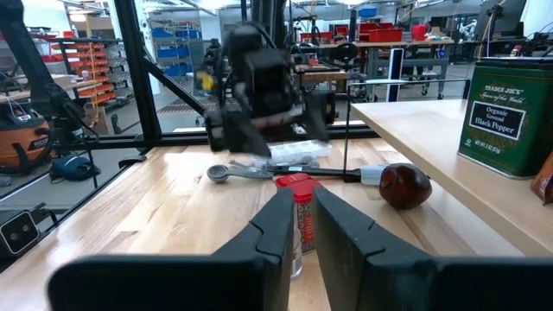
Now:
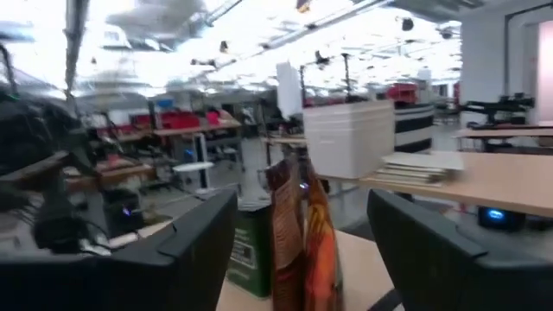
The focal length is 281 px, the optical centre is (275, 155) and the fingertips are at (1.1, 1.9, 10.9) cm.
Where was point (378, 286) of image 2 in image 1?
out of view
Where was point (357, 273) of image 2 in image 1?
out of view
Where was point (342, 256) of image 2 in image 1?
out of view
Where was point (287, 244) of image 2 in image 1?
out of view
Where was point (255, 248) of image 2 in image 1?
[531, 113]
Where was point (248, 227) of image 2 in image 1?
[526, 86]
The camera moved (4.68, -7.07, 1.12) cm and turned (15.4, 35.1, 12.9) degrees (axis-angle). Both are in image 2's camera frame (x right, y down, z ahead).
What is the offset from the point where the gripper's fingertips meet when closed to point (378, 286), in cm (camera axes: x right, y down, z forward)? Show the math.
In image 1: out of view, so can't triangulate
Depth by eye: about 24.9 cm
Right of the camera = (x - centre x) * depth / focal length = (378 - 275) * 24.9 / 281 = 9.1 cm
Down from the camera = (y - centre y) * depth / focal length = (286 - 155) * 24.9 / 281 = 11.6 cm
Offset = (right, down, depth) - fingertips = (9.1, 11.6, 24.9) - (1.1, 1.9, 10.9) = (8.0, 9.7, 14.0) cm
Would the fingertips close on that exact spot? no
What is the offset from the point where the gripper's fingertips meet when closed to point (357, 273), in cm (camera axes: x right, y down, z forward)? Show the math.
In image 1: out of view, so can't triangulate
Depth by eye: about 27.3 cm
Right of the camera = (x - centre x) * depth / focal length = (357 - 275) * 27.3 / 281 = 8.0 cm
Down from the camera = (y - centre y) * depth / focal length = (273 - 155) * 27.3 / 281 = 11.5 cm
Offset = (right, down, depth) - fingertips = (8.0, 11.5, 27.3) - (1.1, 1.9, 10.9) = (6.9, 9.6, 16.4) cm
Would the fingertips close on that exact spot? no
